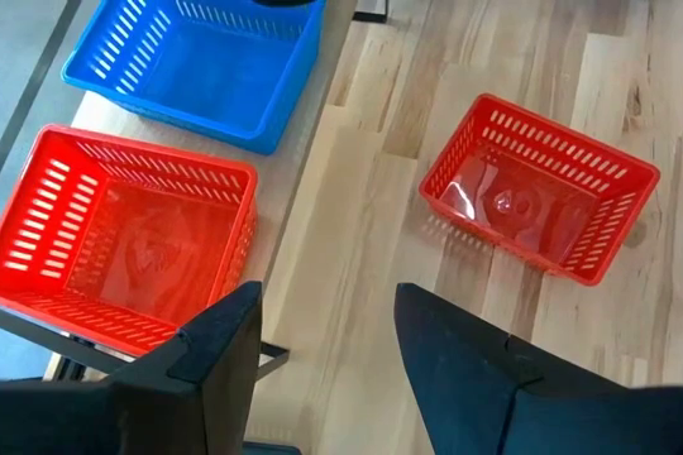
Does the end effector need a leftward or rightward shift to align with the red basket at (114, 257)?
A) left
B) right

A

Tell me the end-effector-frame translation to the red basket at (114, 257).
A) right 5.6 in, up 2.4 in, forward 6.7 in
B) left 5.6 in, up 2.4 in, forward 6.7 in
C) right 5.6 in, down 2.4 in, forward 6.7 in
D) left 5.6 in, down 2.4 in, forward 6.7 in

D

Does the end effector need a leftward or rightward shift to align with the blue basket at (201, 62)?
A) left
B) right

A

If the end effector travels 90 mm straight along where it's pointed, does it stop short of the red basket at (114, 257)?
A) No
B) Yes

B

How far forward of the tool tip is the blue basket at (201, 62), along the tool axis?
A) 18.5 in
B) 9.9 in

B

